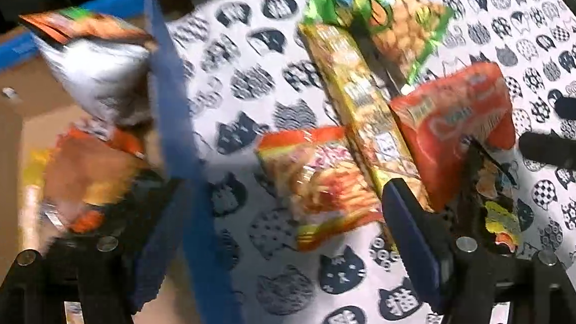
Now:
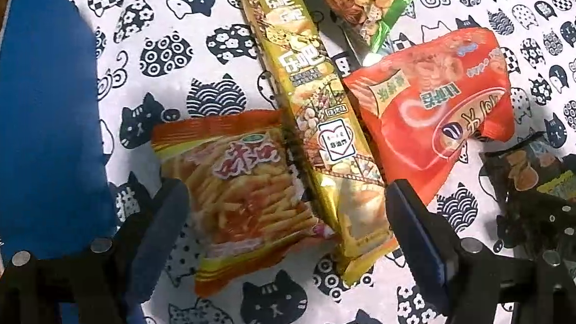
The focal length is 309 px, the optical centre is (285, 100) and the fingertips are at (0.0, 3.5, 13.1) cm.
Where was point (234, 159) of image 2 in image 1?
[322, 157]
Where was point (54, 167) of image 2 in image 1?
[178, 166]
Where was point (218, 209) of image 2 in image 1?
[312, 192]
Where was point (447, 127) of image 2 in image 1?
[464, 138]
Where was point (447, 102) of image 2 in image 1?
[463, 120]
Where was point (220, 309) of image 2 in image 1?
[304, 275]
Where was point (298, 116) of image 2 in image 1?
[360, 129]
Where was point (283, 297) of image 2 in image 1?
[348, 267]
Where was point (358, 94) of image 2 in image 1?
[400, 114]
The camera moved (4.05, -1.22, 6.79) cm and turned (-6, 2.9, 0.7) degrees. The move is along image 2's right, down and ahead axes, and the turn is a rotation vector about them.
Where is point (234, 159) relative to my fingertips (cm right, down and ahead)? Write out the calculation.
In image 1: (322, 157)
Lens distortion: small
Corrected for the turn = (322, 157) rotated by (6, -2.9, -0.7) degrees = (306, 124)
Parallax in x = 306 − 234 = 72 px
Pixels from centre = 306 − 285 = 21 px
Depth = (focal length × move right − pixels from centre × move ahead) / parallax = (309 × 4.05 − 21 × 6.79) / 72 = (1251.45 − 142.59) / 72 = 1108.86 / 72 = 15.4 cm
Right of the camera ≈ -2.6 cm
Down from the camera ≈ 3.1 cm
From the fingertips = (right, down, depth) − fingertips = (-2.6, 3.1, 15.4) − (0.0, 3.5, 13.1) = (-2.6, -0.4, 2.3) cm
Between the fingers? no
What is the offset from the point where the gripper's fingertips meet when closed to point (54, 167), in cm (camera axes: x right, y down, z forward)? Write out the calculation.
In image 1: (178, 166)
Lens distortion: too large to triangulate
Depth by eye ≈ 11.6 cm
Right of the camera ≈ -11.2 cm
Down from the camera ≈ 3.2 cm
From the fingertips = (right, down, depth) − fingertips = (-11.2, 3.2, 11.6) − (0.0, 3.5, 13.1) = (-11.2, -0.3, -1.5) cm
Between the fingers? no
